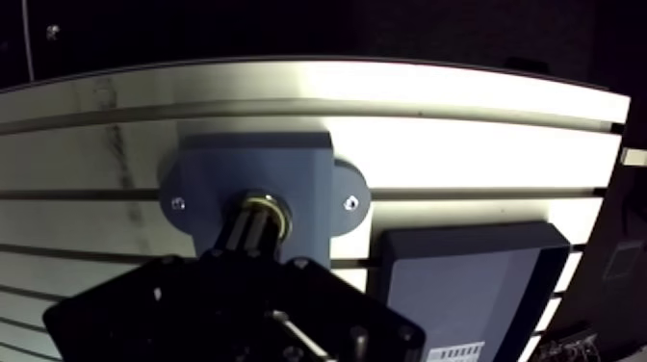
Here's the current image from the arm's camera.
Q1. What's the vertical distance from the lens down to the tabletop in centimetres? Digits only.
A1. 18.4

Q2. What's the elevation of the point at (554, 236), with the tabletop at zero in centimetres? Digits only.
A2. 2.2

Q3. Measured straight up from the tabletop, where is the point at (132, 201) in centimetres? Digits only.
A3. 0.0

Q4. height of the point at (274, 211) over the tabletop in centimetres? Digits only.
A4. 3.0

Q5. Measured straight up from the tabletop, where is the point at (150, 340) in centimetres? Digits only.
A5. 12.7

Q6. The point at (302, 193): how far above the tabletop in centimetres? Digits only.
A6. 2.4

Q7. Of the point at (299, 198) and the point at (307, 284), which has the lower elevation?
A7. point at (299, 198)

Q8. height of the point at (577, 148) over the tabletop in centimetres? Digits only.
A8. 0.0

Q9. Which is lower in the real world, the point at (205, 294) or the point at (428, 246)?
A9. point at (428, 246)

